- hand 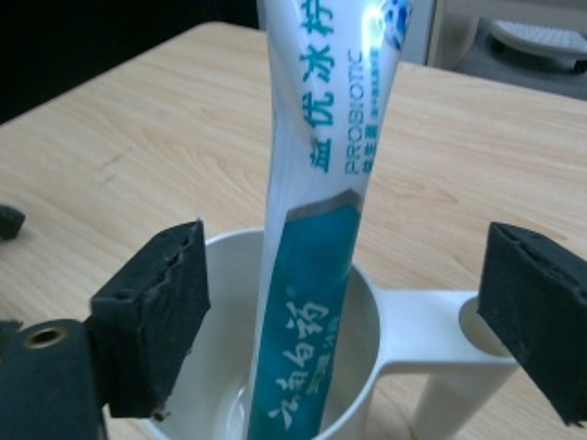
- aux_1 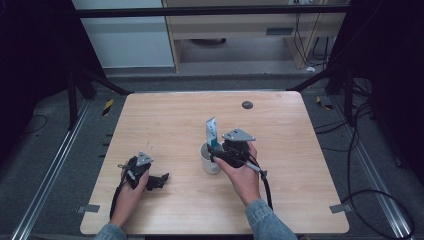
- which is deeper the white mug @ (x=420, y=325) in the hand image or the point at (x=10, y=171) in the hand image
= point at (x=10, y=171) in the hand image
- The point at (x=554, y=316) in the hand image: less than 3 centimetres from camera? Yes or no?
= No.
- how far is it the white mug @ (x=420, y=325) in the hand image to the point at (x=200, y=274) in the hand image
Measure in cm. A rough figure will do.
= 6
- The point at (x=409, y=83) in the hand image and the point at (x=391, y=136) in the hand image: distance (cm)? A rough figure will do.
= 10
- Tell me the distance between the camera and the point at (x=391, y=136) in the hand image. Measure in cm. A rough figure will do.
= 34
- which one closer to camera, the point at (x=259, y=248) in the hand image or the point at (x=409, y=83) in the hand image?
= point at (x=259, y=248) in the hand image
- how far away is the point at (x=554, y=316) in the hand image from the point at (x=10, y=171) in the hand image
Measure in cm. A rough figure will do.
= 41
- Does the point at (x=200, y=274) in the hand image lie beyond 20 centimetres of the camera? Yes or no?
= No.
